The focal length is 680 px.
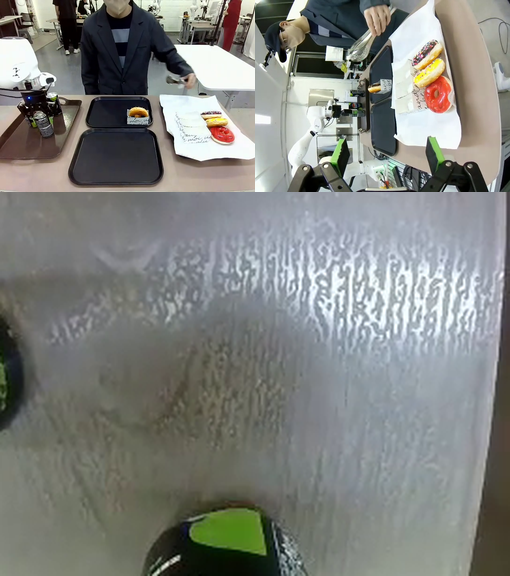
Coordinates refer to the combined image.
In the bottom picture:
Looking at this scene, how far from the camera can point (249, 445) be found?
8.39 inches

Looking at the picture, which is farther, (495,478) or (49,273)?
(495,478)

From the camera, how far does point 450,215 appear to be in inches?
7.92

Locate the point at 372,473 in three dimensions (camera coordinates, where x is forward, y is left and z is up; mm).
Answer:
(217, -38, -28)

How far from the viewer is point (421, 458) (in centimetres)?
21.7

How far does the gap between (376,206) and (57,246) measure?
0.096m

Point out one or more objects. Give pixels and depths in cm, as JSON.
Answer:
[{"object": "brown tray", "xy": [381, 367], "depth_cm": 21.0}]

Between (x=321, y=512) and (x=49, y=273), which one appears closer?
(x=49, y=273)

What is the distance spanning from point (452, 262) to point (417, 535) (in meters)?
0.091

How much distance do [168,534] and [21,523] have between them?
54mm

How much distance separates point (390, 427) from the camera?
0.214 meters

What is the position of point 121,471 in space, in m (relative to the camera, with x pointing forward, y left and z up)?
(0.213, 0.043, -0.027)

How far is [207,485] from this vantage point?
215 mm

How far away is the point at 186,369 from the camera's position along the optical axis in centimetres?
20.7

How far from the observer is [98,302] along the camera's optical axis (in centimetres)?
20.1

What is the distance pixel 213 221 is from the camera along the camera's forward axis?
0.648 feet

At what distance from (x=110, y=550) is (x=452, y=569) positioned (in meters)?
0.120
